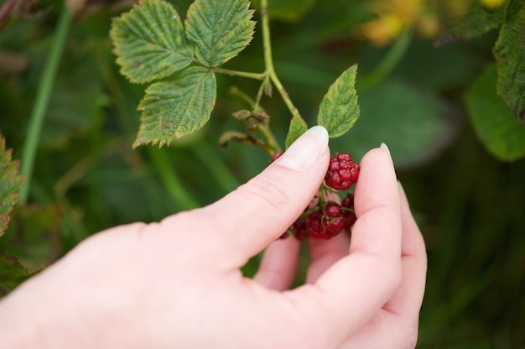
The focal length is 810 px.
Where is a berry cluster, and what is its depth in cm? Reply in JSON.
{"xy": [329, 210], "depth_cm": 29.9}
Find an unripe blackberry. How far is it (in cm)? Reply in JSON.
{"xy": [341, 172], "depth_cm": 29.6}
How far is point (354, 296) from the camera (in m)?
0.274
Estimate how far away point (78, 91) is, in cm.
43.8
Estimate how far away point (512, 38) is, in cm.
31.0
